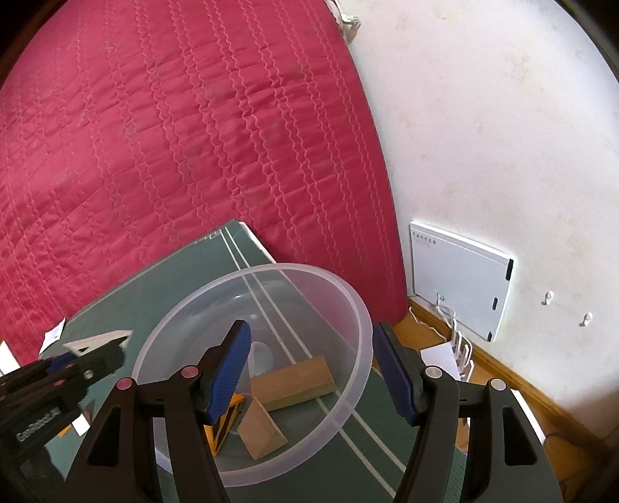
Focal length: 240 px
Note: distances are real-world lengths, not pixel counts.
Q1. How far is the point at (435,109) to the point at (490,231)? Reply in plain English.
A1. ~13.8 in

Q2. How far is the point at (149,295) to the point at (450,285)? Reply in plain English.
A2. ~33.6 in

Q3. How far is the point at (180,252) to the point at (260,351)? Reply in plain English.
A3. ~16.6 in

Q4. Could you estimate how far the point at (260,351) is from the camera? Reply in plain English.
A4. The camera is 7.9 in from the point at (260,351).

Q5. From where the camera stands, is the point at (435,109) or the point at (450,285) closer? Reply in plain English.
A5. The point at (435,109) is in front.

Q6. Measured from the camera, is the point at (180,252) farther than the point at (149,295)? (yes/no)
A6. yes

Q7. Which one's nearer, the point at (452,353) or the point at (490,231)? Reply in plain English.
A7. The point at (490,231), it seems.

